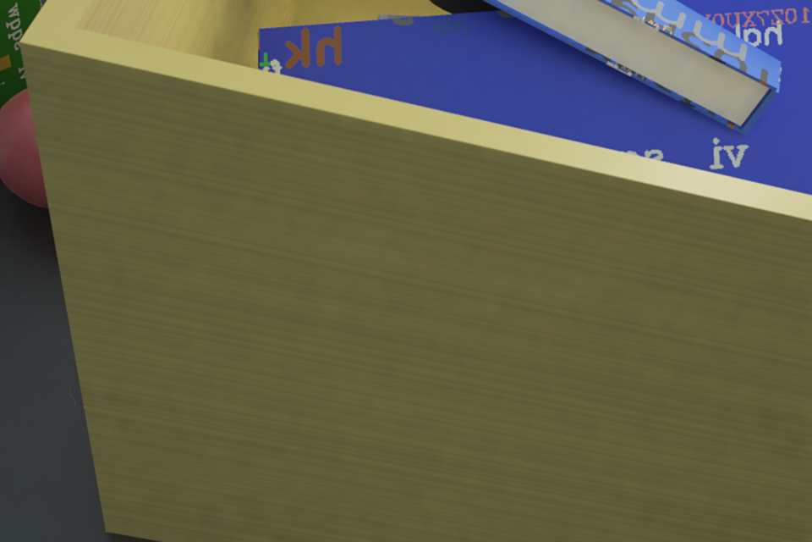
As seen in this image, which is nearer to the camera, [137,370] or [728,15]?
[137,370]

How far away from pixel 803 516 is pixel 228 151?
0.652 feet

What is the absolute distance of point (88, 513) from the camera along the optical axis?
0.32m

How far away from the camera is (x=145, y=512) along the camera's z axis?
0.984ft

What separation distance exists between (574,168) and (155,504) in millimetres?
204

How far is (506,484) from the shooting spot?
256 mm

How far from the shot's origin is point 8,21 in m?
0.39

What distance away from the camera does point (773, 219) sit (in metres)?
0.16

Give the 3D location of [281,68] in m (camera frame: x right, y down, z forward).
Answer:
(-0.041, -0.066, 0.281)

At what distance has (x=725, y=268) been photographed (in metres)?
0.17

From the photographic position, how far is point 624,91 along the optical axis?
0.870ft

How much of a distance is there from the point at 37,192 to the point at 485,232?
10.55 inches

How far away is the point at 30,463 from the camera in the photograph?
32.7 cm

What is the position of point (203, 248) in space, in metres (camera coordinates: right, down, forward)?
(-0.044, -0.005, 0.187)

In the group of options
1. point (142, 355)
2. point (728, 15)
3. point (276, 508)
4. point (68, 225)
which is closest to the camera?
point (68, 225)

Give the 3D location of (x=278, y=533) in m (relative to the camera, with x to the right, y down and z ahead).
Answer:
(-0.045, 0.092, 0.302)

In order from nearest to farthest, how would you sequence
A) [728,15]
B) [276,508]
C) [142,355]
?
[142,355] < [728,15] < [276,508]

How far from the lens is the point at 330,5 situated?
21.42 inches

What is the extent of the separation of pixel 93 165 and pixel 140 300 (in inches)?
1.70

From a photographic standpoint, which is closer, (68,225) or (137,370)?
(68,225)

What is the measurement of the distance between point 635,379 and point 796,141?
102 millimetres

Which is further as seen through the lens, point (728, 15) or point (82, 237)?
point (728, 15)

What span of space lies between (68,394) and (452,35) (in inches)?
8.25
